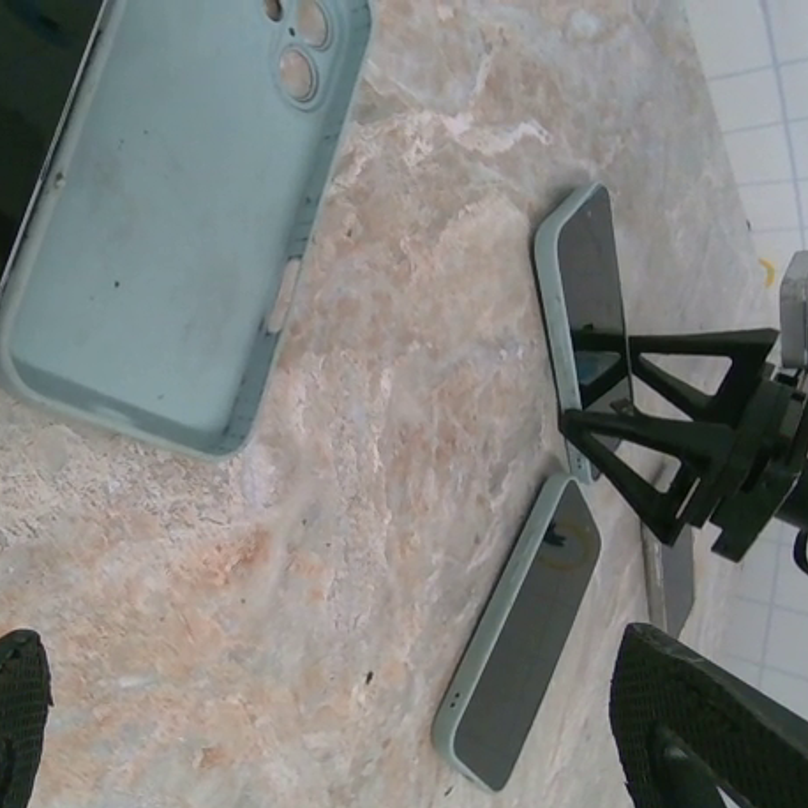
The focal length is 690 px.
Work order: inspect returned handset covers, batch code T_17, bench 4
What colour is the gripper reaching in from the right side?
Black

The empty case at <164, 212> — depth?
17.5 cm

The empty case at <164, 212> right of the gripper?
No

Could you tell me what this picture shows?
A black robotic gripper reaches toward one of several phone-like devices lying on a mottled stone-look surface, with an open case that has camera holes in the upper left.

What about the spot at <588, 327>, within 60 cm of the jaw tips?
Yes

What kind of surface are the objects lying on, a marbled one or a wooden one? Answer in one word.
Marbled

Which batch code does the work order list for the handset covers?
The work order lists batch code T_17.

